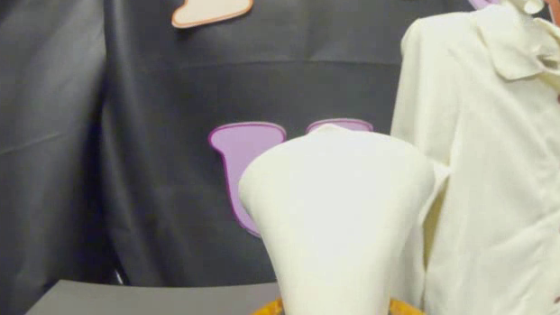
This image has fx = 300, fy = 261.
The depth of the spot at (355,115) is 538 mm.
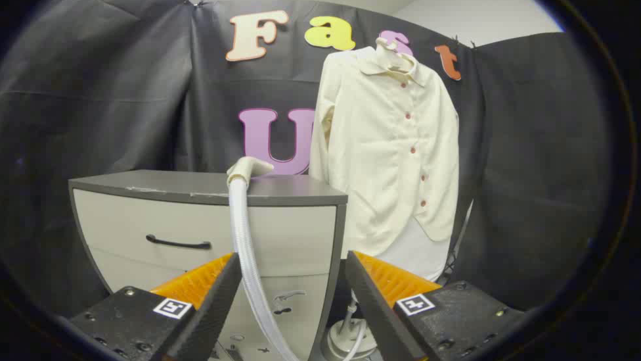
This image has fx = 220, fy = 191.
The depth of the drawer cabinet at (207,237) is 273 mm.
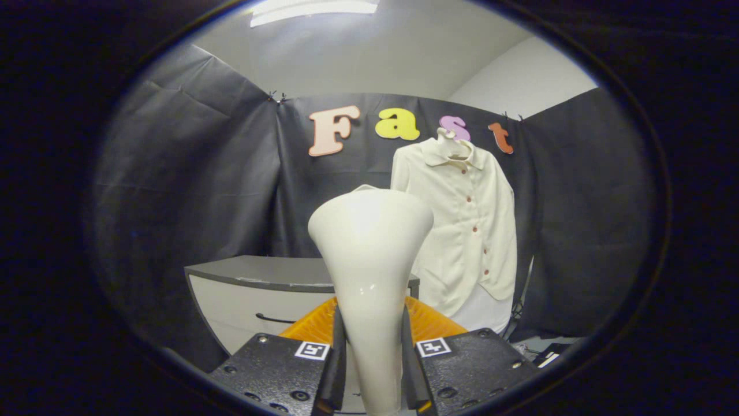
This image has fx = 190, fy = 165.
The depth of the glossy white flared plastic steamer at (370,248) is 113 mm.
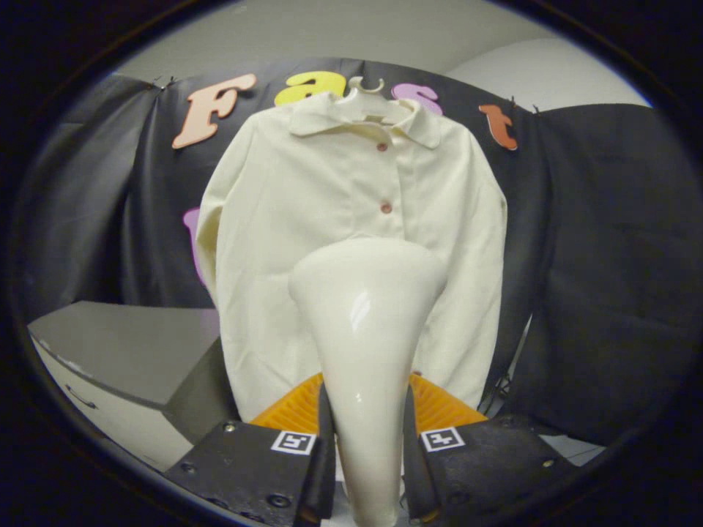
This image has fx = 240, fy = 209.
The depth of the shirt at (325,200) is 278 mm.
